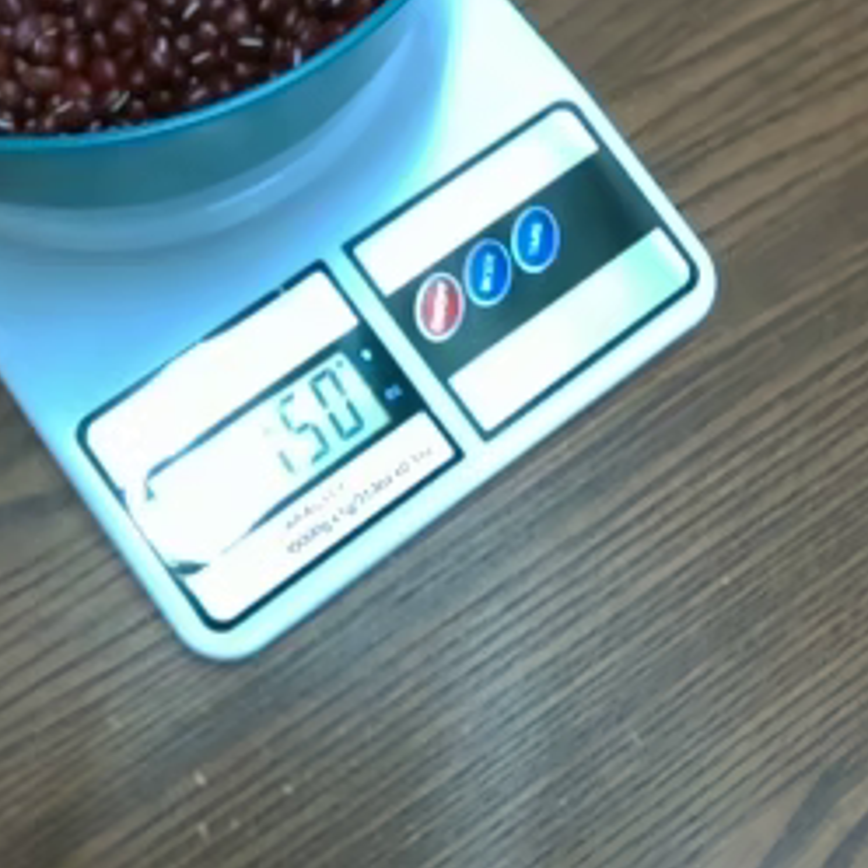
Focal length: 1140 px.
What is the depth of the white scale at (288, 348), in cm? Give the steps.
Actual size ~ 15.0 cm
Edge pixels: (32, 419), (556, 57)
Size in the image = sqrt((556 - 32)**2 + (419 - 57)**2) = 637 px
Distance from the camera = focal length * actual size / size in the image = 1140 * 15.0 / 637 = 26.8 cm
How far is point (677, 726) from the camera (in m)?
0.257
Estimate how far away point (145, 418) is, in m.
0.250
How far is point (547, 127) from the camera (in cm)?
27.2
